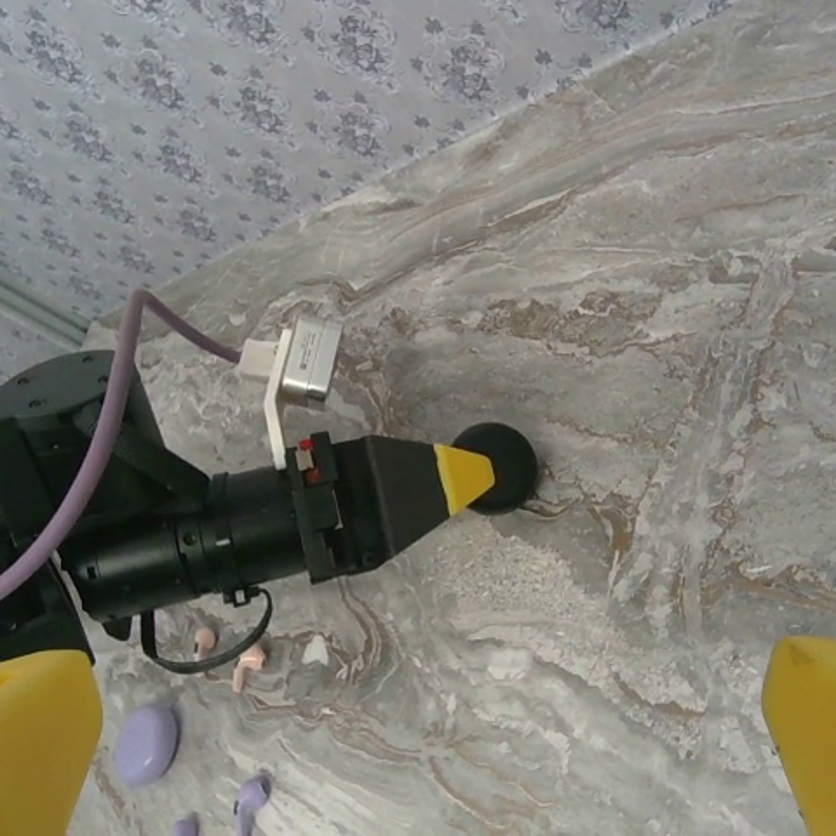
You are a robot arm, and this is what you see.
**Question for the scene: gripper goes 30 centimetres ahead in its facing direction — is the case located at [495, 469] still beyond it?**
no

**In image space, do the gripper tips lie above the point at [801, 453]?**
no

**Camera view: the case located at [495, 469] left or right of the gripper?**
right

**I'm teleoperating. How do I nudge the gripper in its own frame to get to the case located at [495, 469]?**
3.7 centimetres to the right, 10.5 centimetres down, 24.3 centimetres forward

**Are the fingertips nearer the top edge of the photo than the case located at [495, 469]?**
no

